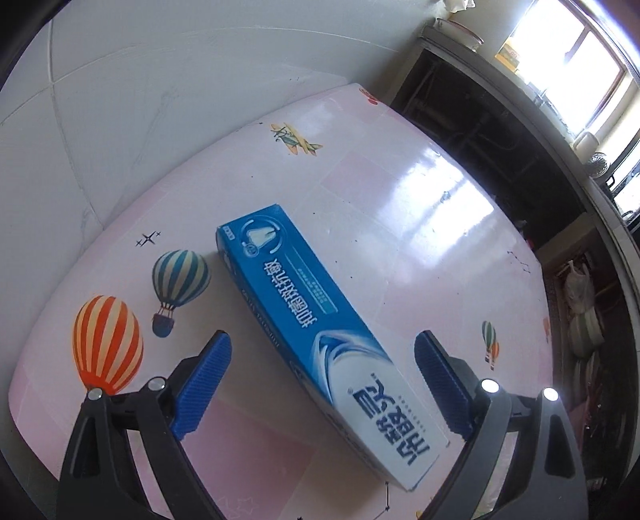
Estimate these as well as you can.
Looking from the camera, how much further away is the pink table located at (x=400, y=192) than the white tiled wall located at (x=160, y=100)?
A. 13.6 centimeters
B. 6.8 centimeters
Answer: A.
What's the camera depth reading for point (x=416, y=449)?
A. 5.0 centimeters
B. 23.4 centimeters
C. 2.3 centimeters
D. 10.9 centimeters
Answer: D.
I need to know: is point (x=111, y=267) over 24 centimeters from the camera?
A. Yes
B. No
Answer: B.
